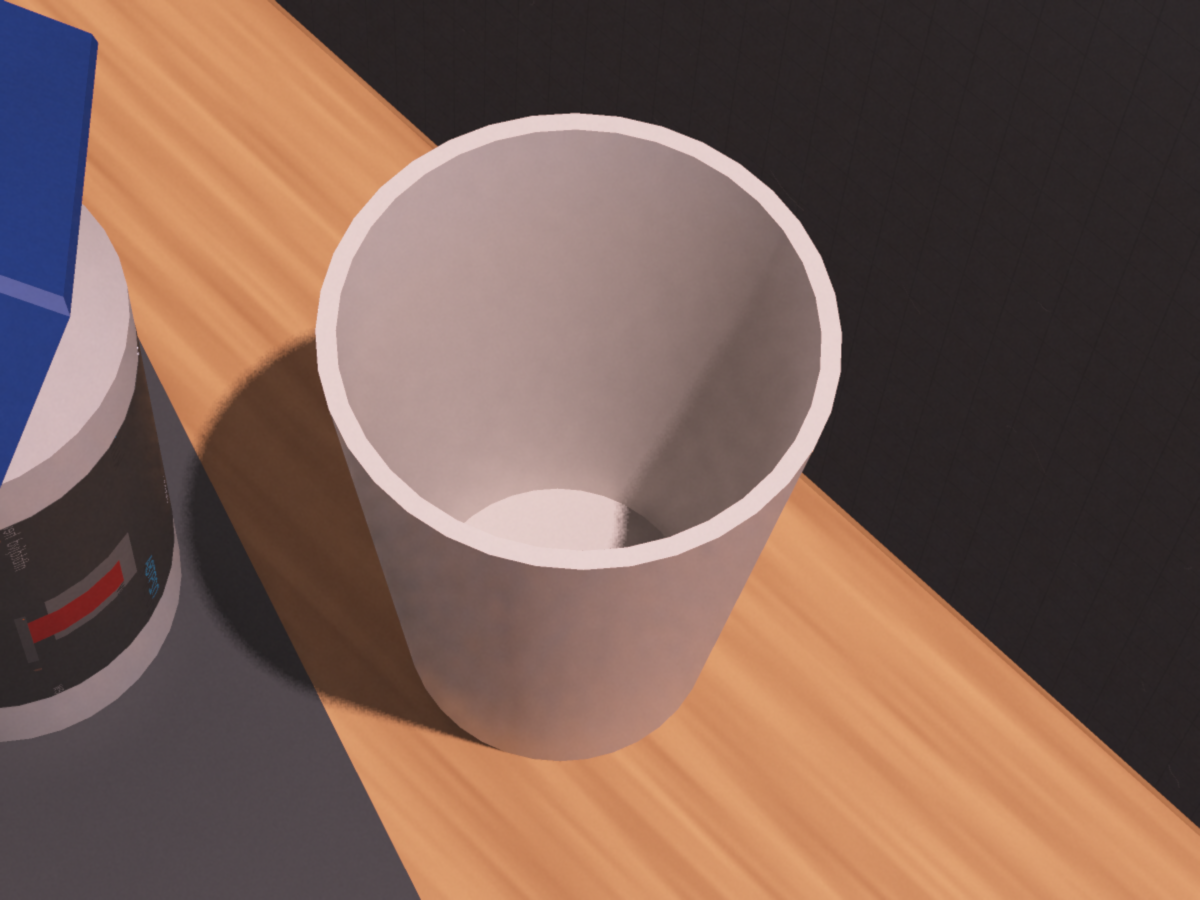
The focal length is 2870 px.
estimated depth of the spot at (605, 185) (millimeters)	455
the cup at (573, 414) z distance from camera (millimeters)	507
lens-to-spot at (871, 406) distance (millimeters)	875
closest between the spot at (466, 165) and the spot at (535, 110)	spot at (466, 165)
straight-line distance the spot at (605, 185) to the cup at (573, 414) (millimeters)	63
